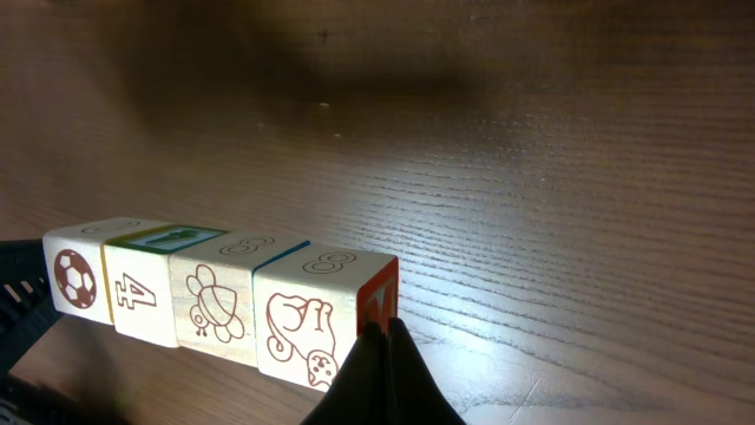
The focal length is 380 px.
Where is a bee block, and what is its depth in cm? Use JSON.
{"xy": [214, 267], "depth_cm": 10.5}
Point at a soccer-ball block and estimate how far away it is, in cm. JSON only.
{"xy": [74, 276], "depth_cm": 12.7}
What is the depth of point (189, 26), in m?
0.222
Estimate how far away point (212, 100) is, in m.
0.229
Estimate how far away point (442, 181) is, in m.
0.191
